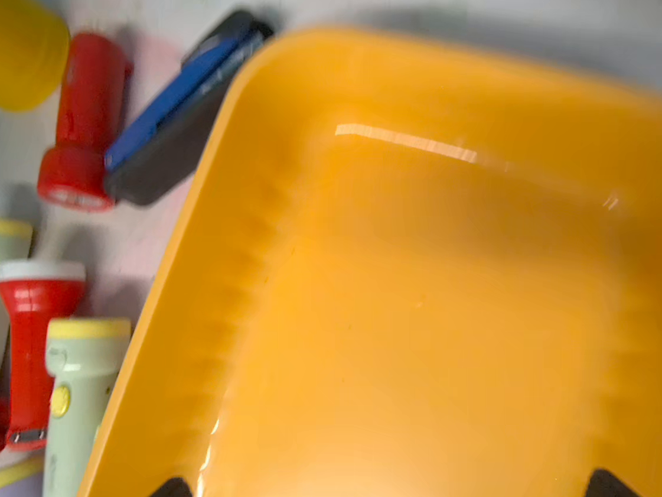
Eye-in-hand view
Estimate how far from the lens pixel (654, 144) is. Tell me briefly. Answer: Roughly 0.173 metres.
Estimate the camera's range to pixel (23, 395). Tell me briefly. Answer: 0.295 metres from the camera.
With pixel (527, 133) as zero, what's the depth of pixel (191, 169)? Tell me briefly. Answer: 0.101 metres behind.
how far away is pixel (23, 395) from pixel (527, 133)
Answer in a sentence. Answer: I get 0.361 metres.
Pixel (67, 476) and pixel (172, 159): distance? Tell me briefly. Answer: Roughly 0.205 metres in a straight line.
